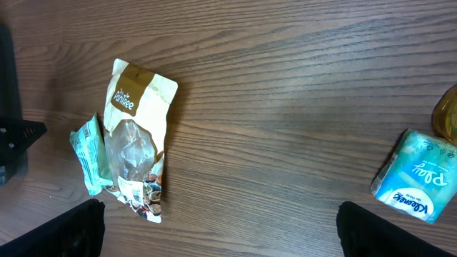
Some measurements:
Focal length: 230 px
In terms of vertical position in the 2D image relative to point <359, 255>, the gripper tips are further up.
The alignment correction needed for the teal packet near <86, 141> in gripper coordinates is 23.7 cm left and 11.2 cm down.
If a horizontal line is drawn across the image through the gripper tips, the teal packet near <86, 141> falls above it.
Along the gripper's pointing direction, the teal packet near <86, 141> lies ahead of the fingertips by 26.9 cm.
